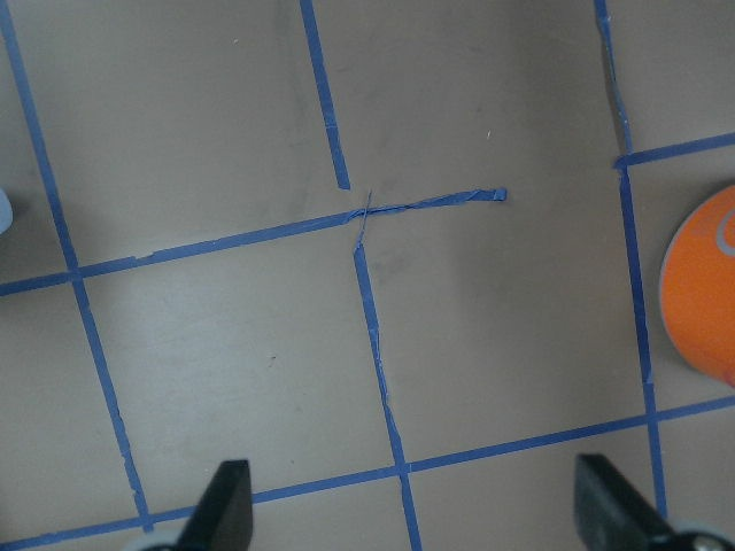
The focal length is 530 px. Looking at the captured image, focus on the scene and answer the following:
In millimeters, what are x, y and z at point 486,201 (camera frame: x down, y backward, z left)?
(-65, -453, -100)

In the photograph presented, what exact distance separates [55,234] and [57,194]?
0.111 ft

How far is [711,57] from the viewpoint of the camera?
0.439 metres

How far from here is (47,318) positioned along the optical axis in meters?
0.460

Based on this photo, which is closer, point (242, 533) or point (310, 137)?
point (242, 533)

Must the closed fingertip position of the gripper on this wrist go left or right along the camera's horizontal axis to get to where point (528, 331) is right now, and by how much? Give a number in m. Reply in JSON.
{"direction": "right", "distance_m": 0.129}

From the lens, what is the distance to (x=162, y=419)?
0.475 meters

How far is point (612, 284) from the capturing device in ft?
1.526

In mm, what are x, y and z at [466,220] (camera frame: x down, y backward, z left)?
(-48, -455, -84)

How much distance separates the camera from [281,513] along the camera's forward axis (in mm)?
490

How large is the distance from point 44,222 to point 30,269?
0.140ft

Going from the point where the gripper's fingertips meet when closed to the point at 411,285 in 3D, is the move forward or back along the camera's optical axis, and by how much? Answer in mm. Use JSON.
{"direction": "forward", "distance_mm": 301}

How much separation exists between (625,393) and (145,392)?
42.9 cm

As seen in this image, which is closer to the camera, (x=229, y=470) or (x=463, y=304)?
(x=229, y=470)

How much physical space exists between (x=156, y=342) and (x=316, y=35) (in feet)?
0.961

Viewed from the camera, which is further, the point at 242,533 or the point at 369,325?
the point at 369,325

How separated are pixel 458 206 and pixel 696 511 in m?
0.367

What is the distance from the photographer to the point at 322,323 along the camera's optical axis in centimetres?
46.5

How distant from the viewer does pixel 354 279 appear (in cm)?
46.0

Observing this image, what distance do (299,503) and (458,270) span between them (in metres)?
0.258

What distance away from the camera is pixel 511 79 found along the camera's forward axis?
439 millimetres

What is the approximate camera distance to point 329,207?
0.451 meters

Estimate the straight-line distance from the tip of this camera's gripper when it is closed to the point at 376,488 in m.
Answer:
0.355

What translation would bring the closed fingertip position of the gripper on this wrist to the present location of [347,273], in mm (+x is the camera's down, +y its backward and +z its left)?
(-61, -299, 31)

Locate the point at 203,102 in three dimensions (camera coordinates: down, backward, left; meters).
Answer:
(-0.144, -0.437, 0.136)
